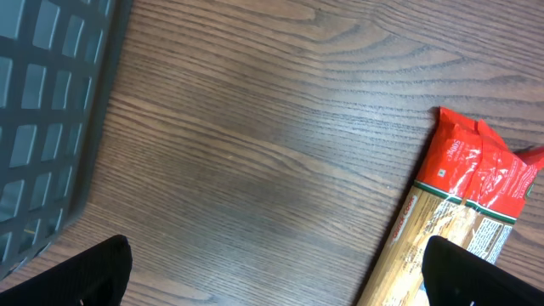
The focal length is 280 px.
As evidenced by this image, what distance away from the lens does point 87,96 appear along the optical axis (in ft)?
0.705

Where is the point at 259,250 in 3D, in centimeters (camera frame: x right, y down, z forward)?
(-1.3, 9.3, 26.7)

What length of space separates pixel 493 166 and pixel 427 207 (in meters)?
0.059

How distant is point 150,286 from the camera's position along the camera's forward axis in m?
0.279

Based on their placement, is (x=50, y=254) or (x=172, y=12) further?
(x=50, y=254)

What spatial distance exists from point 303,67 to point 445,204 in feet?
0.542

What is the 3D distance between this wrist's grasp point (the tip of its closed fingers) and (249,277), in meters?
0.197

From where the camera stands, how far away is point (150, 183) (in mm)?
268

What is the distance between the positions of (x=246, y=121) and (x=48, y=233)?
18.3cm

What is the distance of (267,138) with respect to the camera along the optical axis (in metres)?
0.255

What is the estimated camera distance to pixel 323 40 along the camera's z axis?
0.799ft

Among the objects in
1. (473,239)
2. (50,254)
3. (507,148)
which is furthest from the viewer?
(50,254)

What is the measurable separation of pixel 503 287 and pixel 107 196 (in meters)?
0.303

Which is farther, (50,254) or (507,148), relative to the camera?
(50,254)

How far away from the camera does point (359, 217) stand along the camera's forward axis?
0.841 ft

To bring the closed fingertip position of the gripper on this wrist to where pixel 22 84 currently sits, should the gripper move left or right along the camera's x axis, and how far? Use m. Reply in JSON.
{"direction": "left", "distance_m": 0.140}

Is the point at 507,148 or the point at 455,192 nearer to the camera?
the point at 455,192

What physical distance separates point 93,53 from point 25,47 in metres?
0.059

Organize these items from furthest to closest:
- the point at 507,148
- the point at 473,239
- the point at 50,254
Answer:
1. the point at 50,254
2. the point at 507,148
3. the point at 473,239

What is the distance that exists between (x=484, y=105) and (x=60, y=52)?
1.074 ft

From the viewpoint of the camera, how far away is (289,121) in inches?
9.93

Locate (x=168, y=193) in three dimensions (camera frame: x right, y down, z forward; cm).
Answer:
(-10.2, 3.8, 26.7)

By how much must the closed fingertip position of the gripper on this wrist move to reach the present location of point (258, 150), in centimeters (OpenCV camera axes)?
(-1.3, -3.6, 16.2)

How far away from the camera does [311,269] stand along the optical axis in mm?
265

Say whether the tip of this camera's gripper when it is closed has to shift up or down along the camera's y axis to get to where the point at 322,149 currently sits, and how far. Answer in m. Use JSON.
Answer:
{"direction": "up", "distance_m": 0.038}

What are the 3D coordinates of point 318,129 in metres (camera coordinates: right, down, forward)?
(0.041, -0.022, 0.251)

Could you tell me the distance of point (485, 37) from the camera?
234 mm
